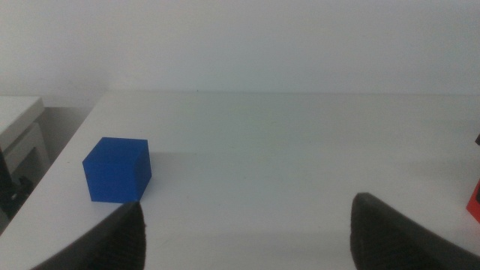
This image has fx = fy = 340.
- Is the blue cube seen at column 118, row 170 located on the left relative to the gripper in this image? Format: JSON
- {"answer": true}
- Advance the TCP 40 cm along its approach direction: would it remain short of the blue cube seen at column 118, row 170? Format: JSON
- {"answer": false}
